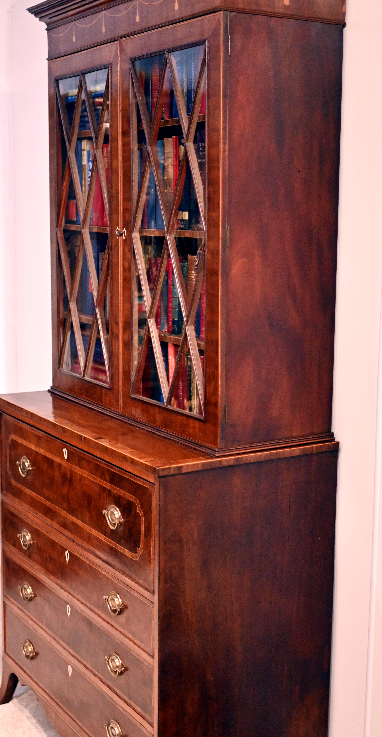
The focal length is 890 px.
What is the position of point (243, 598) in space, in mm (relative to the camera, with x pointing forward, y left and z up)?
(1987, -117, -518)

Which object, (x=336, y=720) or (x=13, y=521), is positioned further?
(x=13, y=521)

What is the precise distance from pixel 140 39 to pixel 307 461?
104cm

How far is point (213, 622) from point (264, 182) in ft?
3.15

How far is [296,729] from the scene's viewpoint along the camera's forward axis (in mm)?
2124

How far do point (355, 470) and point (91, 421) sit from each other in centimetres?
69

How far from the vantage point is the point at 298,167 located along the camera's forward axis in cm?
194

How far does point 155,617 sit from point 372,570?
1.70ft

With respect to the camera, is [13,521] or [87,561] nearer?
[87,561]

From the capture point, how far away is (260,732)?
206 cm

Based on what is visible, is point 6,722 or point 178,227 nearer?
point 178,227

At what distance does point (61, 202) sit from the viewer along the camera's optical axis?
2.54 meters

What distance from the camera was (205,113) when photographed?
1.85m

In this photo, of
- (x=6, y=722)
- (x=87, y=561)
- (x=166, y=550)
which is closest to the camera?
(x=166, y=550)

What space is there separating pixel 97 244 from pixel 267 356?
2.17 feet

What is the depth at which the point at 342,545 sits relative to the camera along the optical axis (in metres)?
2.11

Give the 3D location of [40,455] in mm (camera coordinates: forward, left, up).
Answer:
(2421, 412, -239)

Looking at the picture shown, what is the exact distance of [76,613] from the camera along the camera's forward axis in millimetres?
2272

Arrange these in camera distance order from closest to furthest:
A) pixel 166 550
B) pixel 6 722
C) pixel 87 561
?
pixel 166 550, pixel 87 561, pixel 6 722

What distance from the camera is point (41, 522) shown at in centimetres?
246

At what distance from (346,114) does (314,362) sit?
1.81ft

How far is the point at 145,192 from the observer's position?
2109 mm

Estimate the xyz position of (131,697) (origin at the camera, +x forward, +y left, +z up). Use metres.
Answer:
(2.02, 0.14, -0.76)
